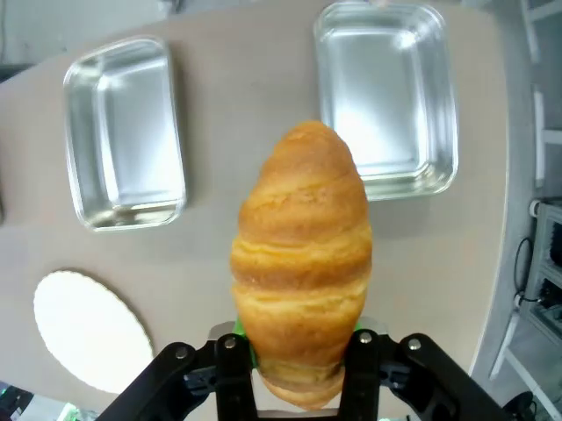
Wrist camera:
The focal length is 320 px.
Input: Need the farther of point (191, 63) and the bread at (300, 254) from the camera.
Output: point (191, 63)
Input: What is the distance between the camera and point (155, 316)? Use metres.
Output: 0.385 m
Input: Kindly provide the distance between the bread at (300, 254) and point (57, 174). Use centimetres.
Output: 38.5 cm
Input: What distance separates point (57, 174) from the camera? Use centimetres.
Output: 34.0 cm
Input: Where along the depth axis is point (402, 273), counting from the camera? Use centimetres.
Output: 35.8 cm
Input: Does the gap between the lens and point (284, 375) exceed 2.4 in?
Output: yes
